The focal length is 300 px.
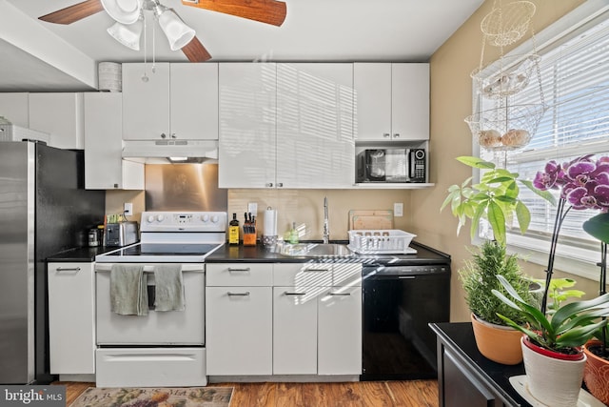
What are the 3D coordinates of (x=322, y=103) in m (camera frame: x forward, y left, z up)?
(2.46, -0.14, 0.82)

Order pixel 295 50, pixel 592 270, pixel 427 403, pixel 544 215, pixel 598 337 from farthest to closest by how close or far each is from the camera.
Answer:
1. pixel 295 50
2. pixel 427 403
3. pixel 544 215
4. pixel 592 270
5. pixel 598 337

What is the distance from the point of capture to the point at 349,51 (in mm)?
2395

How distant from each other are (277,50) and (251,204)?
130cm

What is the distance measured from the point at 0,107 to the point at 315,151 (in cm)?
253

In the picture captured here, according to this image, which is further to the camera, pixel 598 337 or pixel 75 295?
pixel 75 295

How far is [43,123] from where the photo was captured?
2400 millimetres

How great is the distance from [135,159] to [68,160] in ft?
1.50

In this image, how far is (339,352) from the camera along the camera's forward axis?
2123 mm

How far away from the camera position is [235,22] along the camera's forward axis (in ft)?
6.48

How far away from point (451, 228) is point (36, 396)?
2938 mm

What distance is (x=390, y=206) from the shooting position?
281 cm

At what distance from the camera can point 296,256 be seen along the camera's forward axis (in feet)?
7.06

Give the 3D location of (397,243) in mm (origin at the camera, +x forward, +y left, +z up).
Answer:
(2301, -711, -306)

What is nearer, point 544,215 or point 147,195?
point 544,215

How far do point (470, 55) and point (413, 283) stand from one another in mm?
1555

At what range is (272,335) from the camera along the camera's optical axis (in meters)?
2.12

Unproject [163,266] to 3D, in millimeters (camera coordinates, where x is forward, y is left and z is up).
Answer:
(2072, 975, -433)

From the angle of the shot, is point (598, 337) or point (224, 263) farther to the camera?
point (224, 263)

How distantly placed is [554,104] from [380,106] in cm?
129

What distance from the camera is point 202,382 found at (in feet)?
6.93

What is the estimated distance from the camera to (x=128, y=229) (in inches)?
103

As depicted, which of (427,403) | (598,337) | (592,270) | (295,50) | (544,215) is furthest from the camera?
(295,50)
